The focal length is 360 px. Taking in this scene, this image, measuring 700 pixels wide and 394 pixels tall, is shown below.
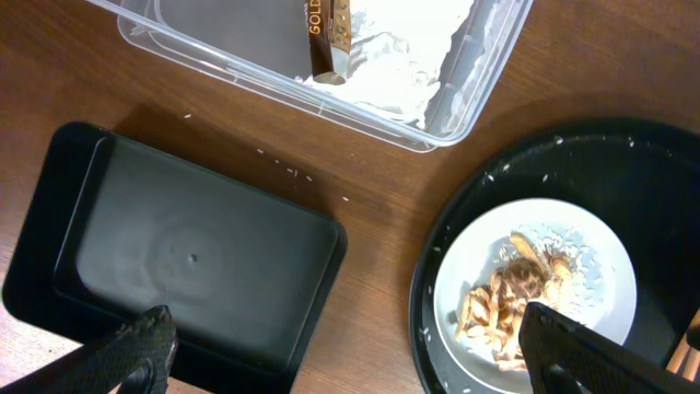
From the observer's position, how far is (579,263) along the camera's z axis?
33.9 centimetres

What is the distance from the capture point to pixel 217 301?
0.350 m

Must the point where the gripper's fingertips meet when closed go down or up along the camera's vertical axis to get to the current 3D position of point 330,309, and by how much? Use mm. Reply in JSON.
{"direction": "down", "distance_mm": 77}

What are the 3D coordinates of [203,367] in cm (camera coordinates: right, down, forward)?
(-14.2, 16.3, 34.0)

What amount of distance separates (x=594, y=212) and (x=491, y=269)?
0.115 meters

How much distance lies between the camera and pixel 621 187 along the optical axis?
341 millimetres

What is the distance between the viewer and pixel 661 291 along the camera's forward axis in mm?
346

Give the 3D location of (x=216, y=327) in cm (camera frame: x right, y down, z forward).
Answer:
(-13.5, 13.0, 35.2)

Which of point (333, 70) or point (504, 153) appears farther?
point (504, 153)

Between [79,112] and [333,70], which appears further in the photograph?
[79,112]

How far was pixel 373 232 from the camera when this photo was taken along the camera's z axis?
34.8 cm

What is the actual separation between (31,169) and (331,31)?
32.5cm

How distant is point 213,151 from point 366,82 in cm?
16.1

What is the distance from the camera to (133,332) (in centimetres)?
7.8

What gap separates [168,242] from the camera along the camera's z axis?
347mm

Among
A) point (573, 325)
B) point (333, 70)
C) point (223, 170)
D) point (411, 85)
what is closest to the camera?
point (573, 325)

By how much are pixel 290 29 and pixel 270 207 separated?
0.561ft

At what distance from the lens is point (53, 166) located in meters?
0.315

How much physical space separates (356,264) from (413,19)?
235 millimetres

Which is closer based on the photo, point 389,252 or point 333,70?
point 333,70

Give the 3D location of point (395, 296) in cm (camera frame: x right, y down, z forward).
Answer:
(4.4, 9.7, 35.1)

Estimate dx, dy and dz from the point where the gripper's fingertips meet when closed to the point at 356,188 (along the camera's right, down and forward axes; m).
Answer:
(0.006, -0.042, 0.251)

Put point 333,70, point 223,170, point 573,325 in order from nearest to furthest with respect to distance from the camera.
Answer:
1. point 573,325
2. point 333,70
3. point 223,170

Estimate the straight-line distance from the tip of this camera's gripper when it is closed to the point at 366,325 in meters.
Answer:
0.275

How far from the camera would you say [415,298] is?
1.098ft

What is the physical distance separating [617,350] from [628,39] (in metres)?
0.389

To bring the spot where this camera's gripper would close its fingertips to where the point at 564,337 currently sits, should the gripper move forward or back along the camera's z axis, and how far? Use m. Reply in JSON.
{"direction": "back", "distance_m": 0.019}
